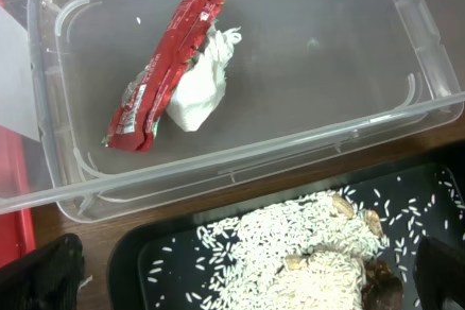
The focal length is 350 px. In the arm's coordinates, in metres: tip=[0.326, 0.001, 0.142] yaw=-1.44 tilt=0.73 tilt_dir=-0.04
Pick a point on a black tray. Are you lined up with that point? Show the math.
Black tray: at (462, 168)
Spot straight below the gripper: (216, 237)
Offset right in the picture: about 0.184 m
Offset up in the picture: about 0.050 m
Picture right, in the arm's axes = (cos(yaw), sin(yaw)) = (cos(-1.44), sin(-1.44)) = (0.130, -0.991)
Picture up, in the arm's axes = (-sin(yaw), cos(yaw)) = (0.991, 0.130)
Move = offset right * picture right + offset up * picture up = 0.184 * (0.130, -0.991) + 0.050 * (0.991, 0.130) = (0.073, -0.176) m
Target = tip + move = (0.326, 0.001) + (0.073, -0.176) = (0.399, -0.175) m
Distance to move = sqrt(0.073^2 + (-0.176)^2) = 0.191 m
Lined up (within 0.02 m)? 0.191 >= 0.02, so no
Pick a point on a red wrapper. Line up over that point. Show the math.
Red wrapper: at (132, 130)
Spot straight below the gripper: (216, 237)
Offset right in the picture: about -0.055 m
Offset up in the picture: about 0.063 m
Picture right, in the arm's axes = (cos(yaw), sin(yaw)) = (cos(-1.44), sin(-1.44)) = (0.130, -0.991)
Picture up, in the arm's axes = (-sin(yaw), cos(yaw)) = (0.991, 0.130)
Move = offset right * picture right + offset up * picture up = -0.055 * (0.130, -0.991) + 0.063 * (0.991, 0.130) = (0.055, 0.063) m
Target = tip + move = (0.326, 0.001) + (0.055, 0.063) = (0.381, 0.064) m
Distance to move = sqrt(0.055^2 + 0.063^2) = 0.084 m
Lined up to begin with (within 0.02 m)? 0.084 >= 0.02, so no
